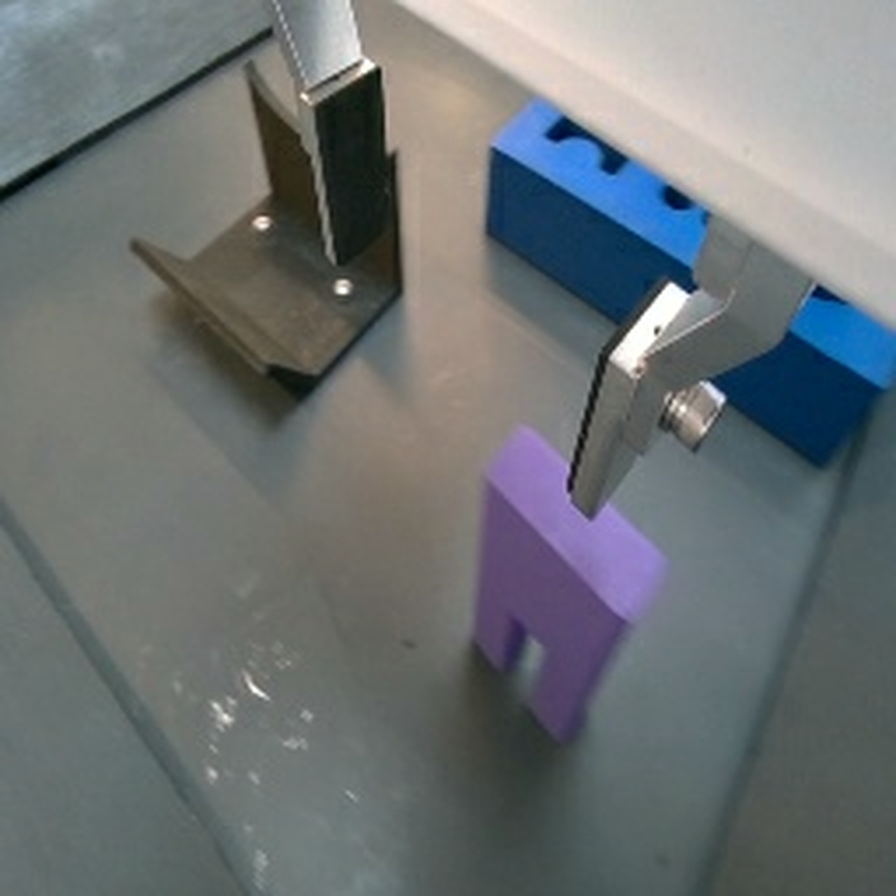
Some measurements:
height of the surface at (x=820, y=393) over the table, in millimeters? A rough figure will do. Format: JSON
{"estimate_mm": 32}
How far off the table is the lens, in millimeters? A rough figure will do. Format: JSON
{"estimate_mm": 239}
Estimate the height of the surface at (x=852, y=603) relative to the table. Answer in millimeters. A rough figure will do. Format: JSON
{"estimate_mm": 22}
